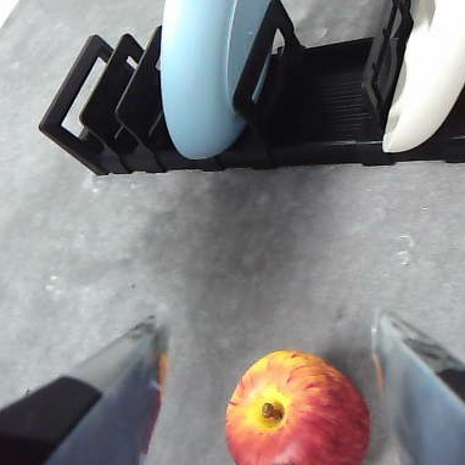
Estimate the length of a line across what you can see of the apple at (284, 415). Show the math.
Physical span ≈ 7.4 cm
Edges: (228, 405), (370, 431)
Span in the image = √((370 − 228)² + (431 − 405)²) = 144 px
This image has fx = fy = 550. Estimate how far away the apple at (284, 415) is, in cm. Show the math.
Distance from the camera = focal length × physical span ÷ span in the image = 550 × 7.4 ÷ 144 = 28.3 cm
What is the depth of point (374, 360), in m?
0.326
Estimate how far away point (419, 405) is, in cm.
10.2
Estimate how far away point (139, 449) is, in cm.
10.9
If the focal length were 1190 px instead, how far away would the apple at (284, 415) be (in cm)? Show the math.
Distance from the camera = focal length × physical span ÷ span in the image = 1190 × 7.4 ÷ 144 = 61.2 cm
